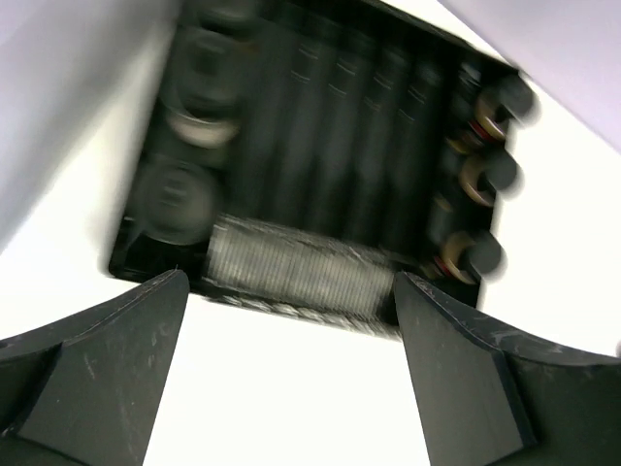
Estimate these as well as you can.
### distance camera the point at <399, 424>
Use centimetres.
43.8 cm.

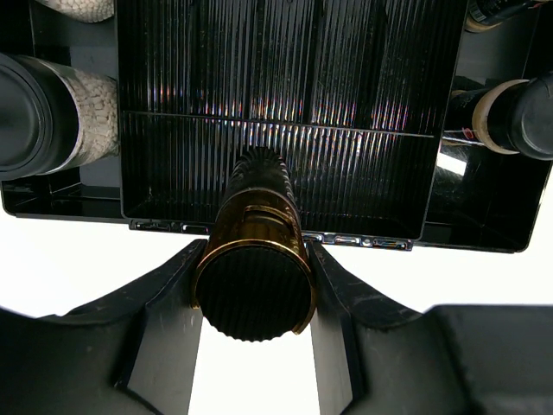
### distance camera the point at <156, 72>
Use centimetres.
24.6 cm.

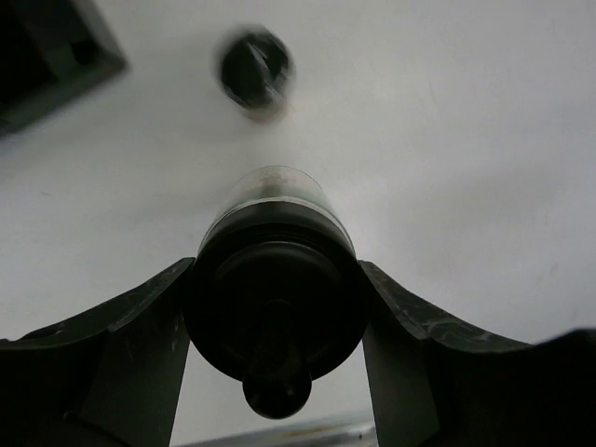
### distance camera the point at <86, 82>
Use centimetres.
26.7 cm.

